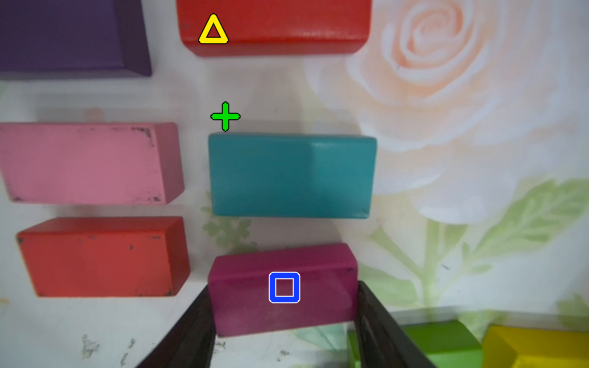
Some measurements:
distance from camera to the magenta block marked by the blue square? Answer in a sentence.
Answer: The magenta block marked by the blue square appears at a camera distance of 84 millimetres.
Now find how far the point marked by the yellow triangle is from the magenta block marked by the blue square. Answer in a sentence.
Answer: A straight line from the magenta block marked by the blue square to the point marked by the yellow triangle would be 91 millimetres long.
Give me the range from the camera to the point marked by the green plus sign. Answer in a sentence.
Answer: From the lens, the point marked by the green plus sign is about 86 millimetres away.
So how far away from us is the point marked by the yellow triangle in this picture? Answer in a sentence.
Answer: The distance between the lens and the point marked by the yellow triangle is 67 millimetres.
